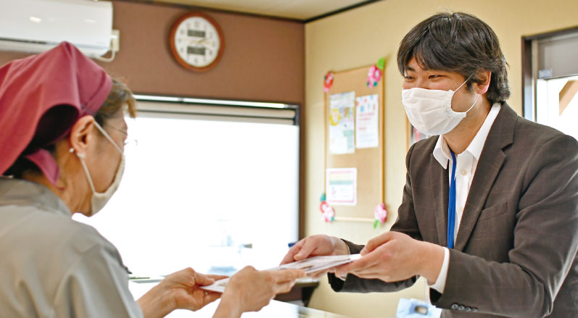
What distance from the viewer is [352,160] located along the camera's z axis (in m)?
4.37

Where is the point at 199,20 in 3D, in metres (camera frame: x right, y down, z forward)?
(-0.66, -1.03, 4.45)

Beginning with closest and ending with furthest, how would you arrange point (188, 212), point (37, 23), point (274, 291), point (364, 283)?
point (274, 291)
point (364, 283)
point (37, 23)
point (188, 212)

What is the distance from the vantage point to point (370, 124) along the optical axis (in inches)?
166

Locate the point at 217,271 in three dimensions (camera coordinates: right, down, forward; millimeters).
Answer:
(-500, 783, 4188)

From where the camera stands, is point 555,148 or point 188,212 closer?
point 555,148

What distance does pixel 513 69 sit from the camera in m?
3.34

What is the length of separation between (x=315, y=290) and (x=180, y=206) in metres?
1.24

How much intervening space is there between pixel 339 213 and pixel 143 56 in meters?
1.82

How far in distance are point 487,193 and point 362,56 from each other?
2.83 meters

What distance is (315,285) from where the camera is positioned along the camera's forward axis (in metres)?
4.64

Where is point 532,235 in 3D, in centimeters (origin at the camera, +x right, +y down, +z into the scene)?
(59, 18, 144)

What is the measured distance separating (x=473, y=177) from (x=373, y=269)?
0.42m

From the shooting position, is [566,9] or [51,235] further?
[566,9]

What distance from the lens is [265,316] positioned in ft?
6.89

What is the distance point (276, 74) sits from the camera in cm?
474

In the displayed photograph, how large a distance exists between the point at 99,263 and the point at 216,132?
3578 mm

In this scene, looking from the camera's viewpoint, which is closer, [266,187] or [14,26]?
[14,26]

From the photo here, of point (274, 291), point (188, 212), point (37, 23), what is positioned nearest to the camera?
point (274, 291)

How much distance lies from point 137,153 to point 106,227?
0.57 m

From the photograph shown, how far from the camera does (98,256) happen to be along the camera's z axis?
3.41 ft

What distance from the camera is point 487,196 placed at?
5.27 feet

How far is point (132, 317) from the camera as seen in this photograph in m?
1.08
